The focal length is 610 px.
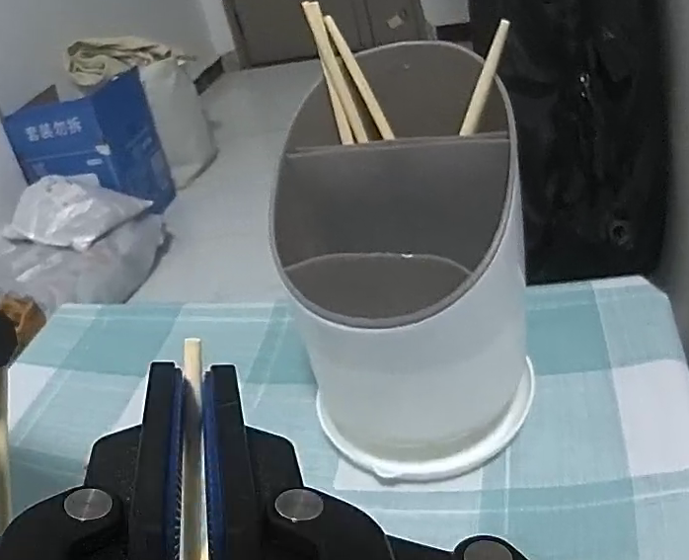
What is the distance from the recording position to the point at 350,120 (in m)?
0.285

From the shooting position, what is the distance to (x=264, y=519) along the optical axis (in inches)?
3.23

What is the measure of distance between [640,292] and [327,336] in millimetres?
231

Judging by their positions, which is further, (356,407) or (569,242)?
(569,242)

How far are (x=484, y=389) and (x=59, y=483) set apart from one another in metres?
0.232

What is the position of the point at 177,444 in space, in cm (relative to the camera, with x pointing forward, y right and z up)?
(9.4, -2.6, -2.7)

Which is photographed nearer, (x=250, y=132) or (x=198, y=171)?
(x=198, y=171)

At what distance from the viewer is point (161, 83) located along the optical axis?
1.453m

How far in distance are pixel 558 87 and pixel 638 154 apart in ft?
0.291

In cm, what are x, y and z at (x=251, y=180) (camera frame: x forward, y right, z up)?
(158.4, -24.4, 26.3)

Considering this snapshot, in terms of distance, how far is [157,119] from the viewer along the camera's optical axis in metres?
1.488

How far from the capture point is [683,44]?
0.368 m

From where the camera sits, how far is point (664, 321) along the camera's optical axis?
334 millimetres

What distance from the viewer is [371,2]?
230.9 centimetres

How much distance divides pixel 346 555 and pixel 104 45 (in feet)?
5.454

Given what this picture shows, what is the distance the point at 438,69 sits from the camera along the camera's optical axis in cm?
26.8

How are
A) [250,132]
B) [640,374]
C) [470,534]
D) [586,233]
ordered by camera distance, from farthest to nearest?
[250,132]
[586,233]
[640,374]
[470,534]

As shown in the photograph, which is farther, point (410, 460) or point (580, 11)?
point (580, 11)

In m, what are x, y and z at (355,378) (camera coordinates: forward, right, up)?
(0.254, 0.006, -0.041)

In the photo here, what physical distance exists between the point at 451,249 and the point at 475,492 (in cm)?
11.4

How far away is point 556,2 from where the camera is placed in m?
0.365

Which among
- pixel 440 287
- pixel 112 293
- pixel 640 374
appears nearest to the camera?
pixel 440 287

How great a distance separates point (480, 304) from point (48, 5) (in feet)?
5.448
